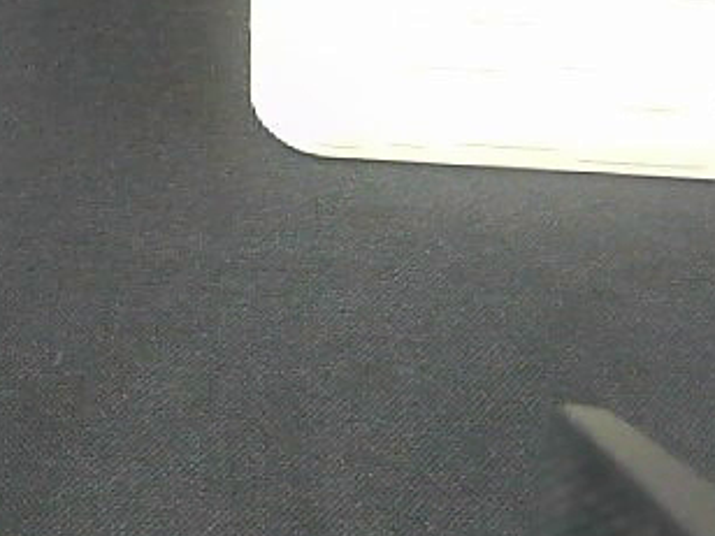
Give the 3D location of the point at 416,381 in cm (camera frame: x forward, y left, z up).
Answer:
(41.3, -2.0, -3.9)

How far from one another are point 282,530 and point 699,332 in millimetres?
174

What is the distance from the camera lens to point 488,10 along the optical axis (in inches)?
15.31

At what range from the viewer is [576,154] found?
0.466 metres

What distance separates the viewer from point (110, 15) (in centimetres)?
49.4

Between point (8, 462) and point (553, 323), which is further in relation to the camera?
point (553, 323)

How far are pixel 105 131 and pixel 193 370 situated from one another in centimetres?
11.5

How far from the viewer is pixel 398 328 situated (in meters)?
0.426

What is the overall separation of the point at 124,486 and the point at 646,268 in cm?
21.5

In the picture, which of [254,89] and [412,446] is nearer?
[412,446]

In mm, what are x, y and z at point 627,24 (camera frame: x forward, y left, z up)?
(400, -89, 82)

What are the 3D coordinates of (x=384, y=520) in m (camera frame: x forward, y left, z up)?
(0.382, -0.008, -0.080)

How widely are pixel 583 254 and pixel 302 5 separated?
0.149 meters

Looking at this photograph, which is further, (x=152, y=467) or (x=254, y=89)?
(x=254, y=89)

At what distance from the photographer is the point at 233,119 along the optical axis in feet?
1.543

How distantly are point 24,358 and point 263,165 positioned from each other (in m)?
0.125

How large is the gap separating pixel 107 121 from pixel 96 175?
2.9 cm

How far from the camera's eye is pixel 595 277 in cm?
45.3

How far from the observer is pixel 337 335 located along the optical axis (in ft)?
1.376

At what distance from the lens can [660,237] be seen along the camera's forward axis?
469 mm

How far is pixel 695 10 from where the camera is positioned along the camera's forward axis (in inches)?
15.62
